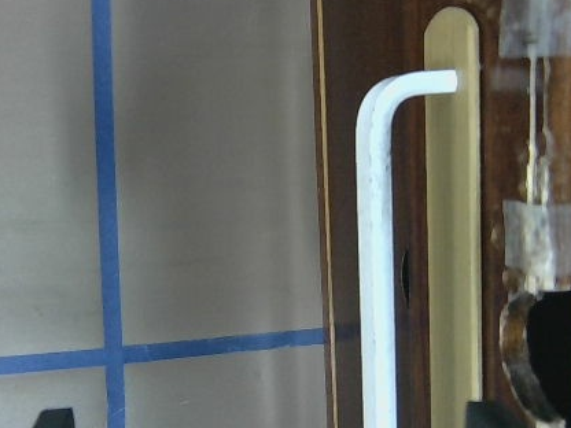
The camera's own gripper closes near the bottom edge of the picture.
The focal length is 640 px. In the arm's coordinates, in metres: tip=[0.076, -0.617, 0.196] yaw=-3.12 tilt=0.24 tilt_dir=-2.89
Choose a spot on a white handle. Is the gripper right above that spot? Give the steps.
White handle: pixel (379, 106)
Where the gripper would land: (159, 274)
Offset right in the picture ≈ 0.051 m
Offset up in the picture ≈ 0.081 m
Picture right, in the arm's axes = (cos(yaw), sin(yaw)) = (cos(-3.12), sin(-3.12)) = (-1.000, -0.022)
Picture up, in the arm's axes = (-sin(yaw), cos(yaw)) = (0.022, -1.000)
Move = offset right × picture right + offset up × picture up = 0.051 × (-1.000, -0.022) + 0.081 × (0.022, -1.000) = (-0.049, -0.082) m
Target = tip + move = (0.076, -0.617) + (-0.049, -0.082) = (0.027, -0.699) m
Length of the move = √((-0.049)² + (-0.082)²) = 0.096 m
Lined up (within 0.02 m)? 0.096 ≥ 0.02, so no
